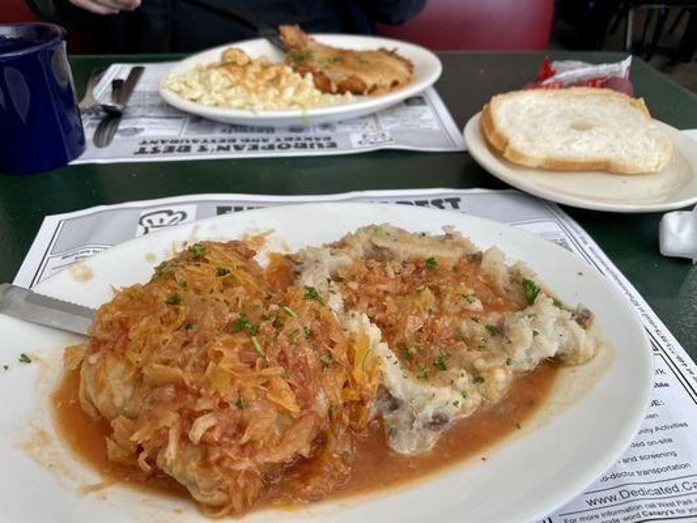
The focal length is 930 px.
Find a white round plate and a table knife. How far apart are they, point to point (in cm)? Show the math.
White round plate: at (319, 113), depth ≈ 83.1 cm
Table knife: at (122, 100), depth ≈ 88.2 cm
Gap in the image plane ≈ 18.9 cm
Depth gap = 88.2 - 83.1 = 5.1 cm
Distance = √(gap in the image plane² + depth gap²) = √(18.9² + 5.1²) = 19.6 cm
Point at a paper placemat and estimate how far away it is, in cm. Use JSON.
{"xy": [260, 141], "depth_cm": 85.0}
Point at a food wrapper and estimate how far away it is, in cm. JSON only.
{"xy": [583, 75], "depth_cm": 90.9}
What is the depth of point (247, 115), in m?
0.83
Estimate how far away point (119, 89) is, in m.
0.90
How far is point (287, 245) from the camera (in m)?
0.67
